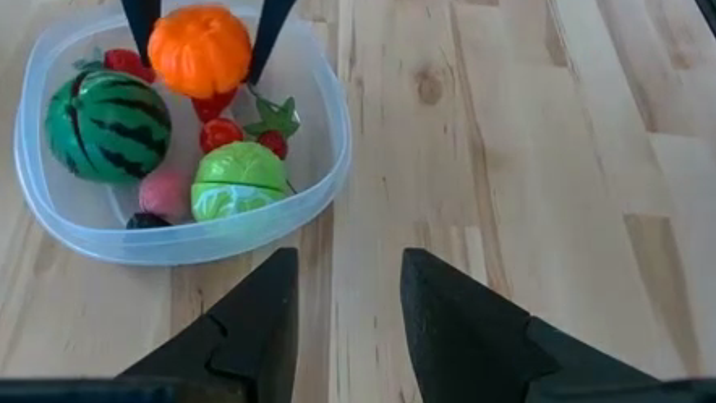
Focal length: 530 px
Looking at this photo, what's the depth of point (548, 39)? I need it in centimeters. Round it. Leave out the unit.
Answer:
42
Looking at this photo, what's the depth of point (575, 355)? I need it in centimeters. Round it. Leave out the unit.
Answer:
7
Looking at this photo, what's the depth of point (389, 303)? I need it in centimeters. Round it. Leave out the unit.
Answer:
28
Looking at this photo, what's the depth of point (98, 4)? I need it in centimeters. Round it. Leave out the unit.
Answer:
36
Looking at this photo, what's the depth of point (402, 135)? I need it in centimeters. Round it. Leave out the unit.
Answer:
34
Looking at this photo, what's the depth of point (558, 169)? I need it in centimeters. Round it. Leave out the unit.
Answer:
35
